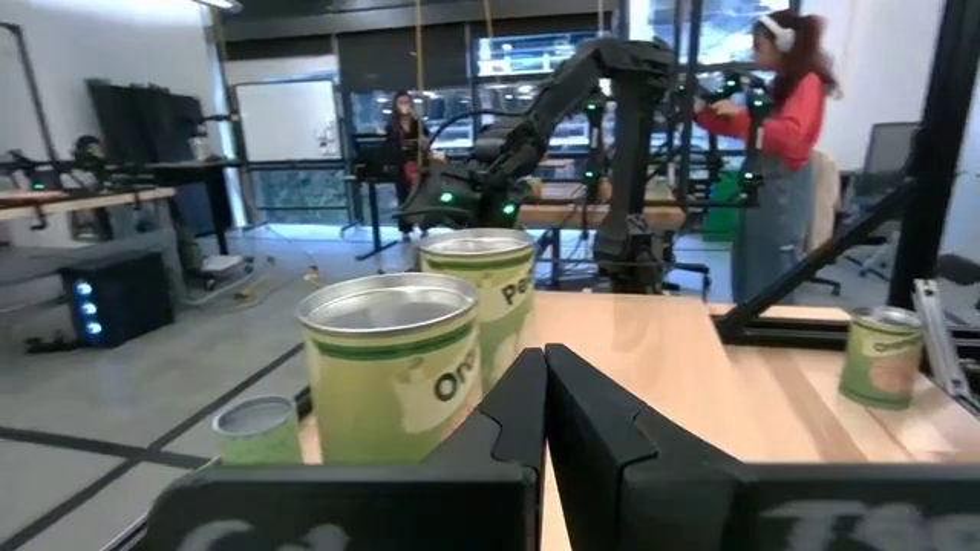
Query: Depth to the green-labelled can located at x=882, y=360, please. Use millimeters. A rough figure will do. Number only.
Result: 536
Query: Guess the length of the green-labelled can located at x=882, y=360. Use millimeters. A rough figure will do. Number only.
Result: 111
